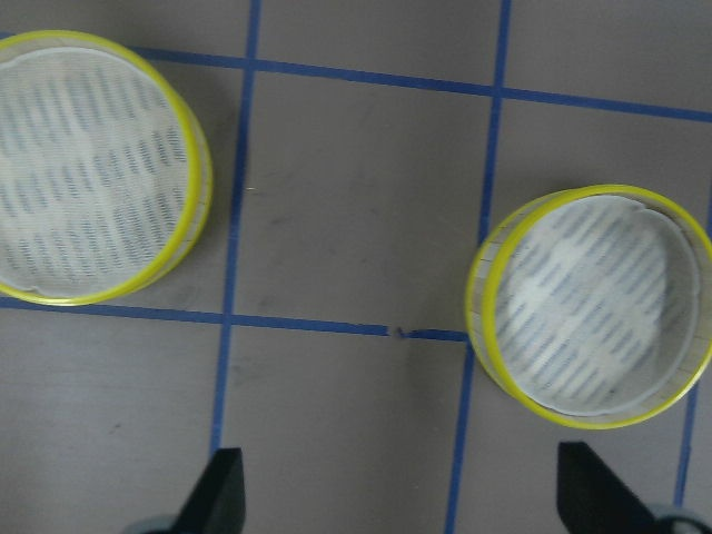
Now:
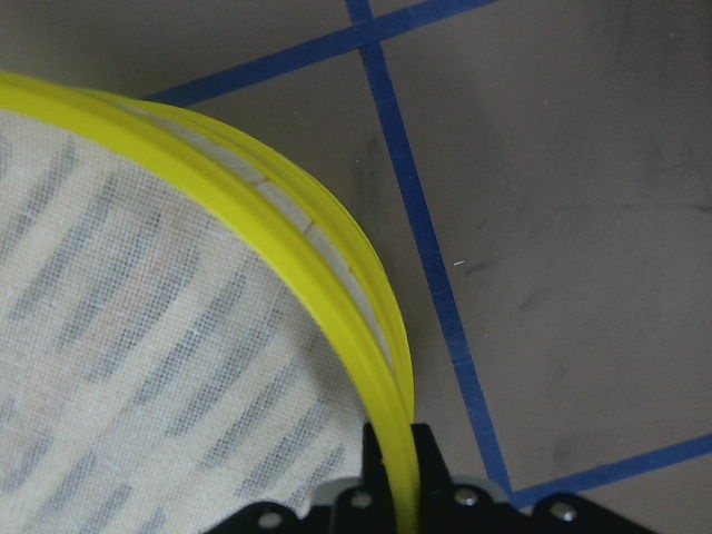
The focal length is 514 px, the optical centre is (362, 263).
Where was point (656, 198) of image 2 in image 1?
[353, 197]
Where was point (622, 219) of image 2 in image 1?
[334, 200]
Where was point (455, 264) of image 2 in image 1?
[249, 188]
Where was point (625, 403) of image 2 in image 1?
[305, 290]
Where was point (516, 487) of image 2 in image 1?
[235, 313]
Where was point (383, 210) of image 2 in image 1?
[223, 148]
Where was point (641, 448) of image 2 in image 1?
[304, 317]
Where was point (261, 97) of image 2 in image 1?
[187, 71]
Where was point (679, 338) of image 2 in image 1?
[341, 268]
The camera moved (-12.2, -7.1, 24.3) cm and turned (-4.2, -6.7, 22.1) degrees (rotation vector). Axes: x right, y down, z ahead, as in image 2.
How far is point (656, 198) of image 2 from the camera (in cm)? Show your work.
Match in image 1: (353, 197)
Lens distortion: small
Without the rotation = (353, 197) rotated by (4.2, 6.7, -22.1) degrees = (380, 156)
Disparity in x = 380 − 656 = -276 px
Pixels from centre = 380 − 362 = 18 px
Depth = (focal length × move right − pixels from centre × move ahead) ÷ disparity = (514 × (-12.2) − 18 × 24.3) ÷ (-276) = (-6270.8 − 437.4) ÷ (-276) = -6708.2 ÷ (-276) = 24.3 cm
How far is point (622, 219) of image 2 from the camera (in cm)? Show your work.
Match in image 1: (334, 200)
Lens distortion: small
Without the rotation = (334, 200) rotated by (4.2, 6.7, -22.1) degrees = (364, 166)
Disparity in x = 364 − 622 = -258 px
Pixels from centre = 364 − 362 = 2 px
Depth = (focal length × move right − pixels from centre × move ahead) ÷ disparity = (514 × (-12.2) − 2 × 24.3) ÷ (-258) = (-6270.8 − 48.6) ÷ (-258) = -6319.4 ÷ (-258) = 24.5 cm
